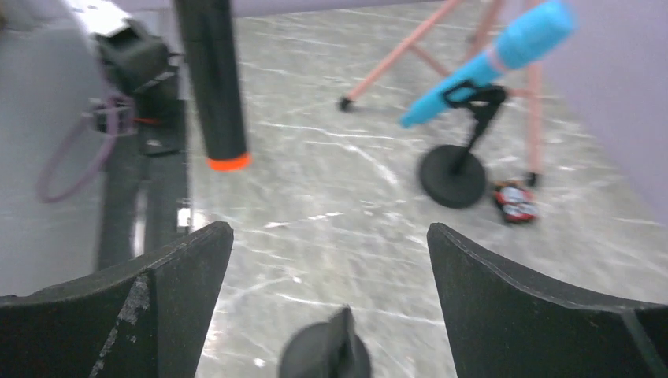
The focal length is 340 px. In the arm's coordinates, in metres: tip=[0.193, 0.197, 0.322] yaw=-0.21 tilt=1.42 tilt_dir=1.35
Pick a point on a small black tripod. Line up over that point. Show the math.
Small black tripod: pixel (453, 176)
Spot straight below the gripper: (321, 337)
Error right in the picture ≈ 0.199 m
Error up in the picture ≈ 0.234 m
Picture right, in the arm's axes = (cos(yaw), sin(yaw)) = (cos(-0.21), sin(-0.21)) = (0.978, -0.208)
Picture up, in the arm's axes = (-sin(yaw), cos(yaw)) = (0.208, 0.978)
Move = error right * picture right + error up * picture up = 0.199 * (0.978, -0.208) + 0.234 * (0.208, 0.978) = (0.243, 0.187) m
Goal = tip + move = (0.193, 0.197) + (0.243, 0.187) = (0.436, 0.384) m
Length of the move = sqrt(0.243^2 + 0.187^2) = 0.307 m
Lined up already (within 0.02 m)? 0.307 >= 0.02, so no
